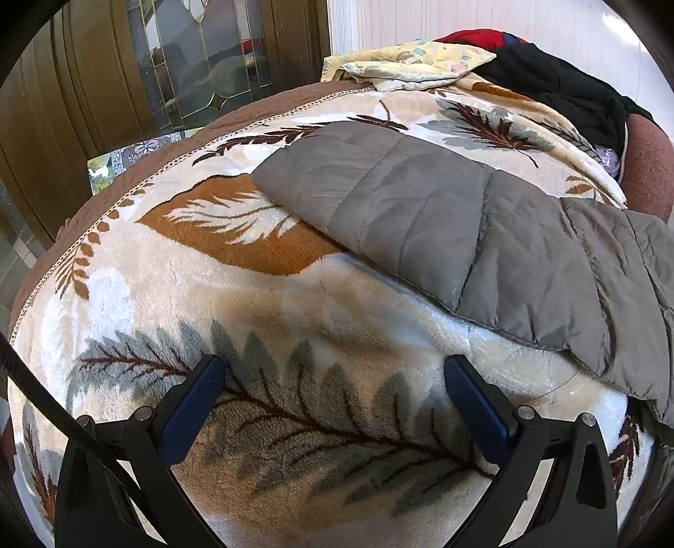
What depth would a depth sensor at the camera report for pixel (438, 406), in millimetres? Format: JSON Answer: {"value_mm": 89}
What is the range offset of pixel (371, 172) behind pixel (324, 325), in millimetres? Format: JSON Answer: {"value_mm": 32}
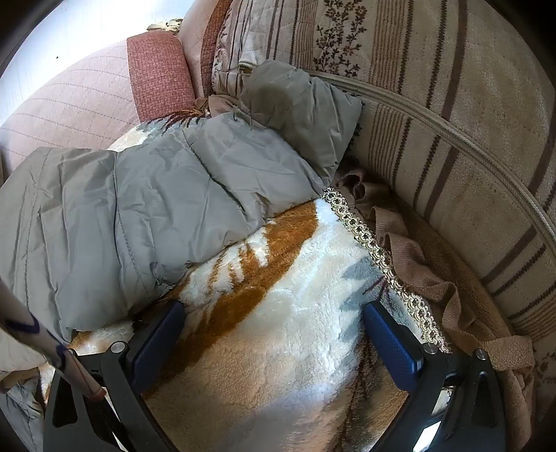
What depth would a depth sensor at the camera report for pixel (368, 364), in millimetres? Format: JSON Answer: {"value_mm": 85}
